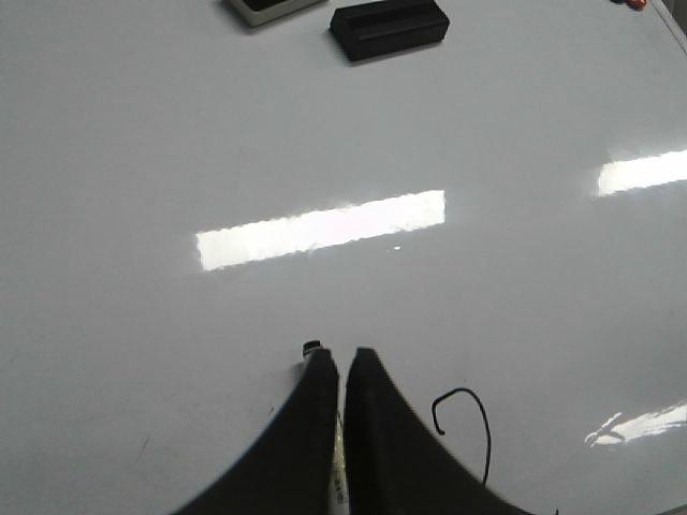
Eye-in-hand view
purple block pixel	no purple block visible
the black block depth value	545 mm
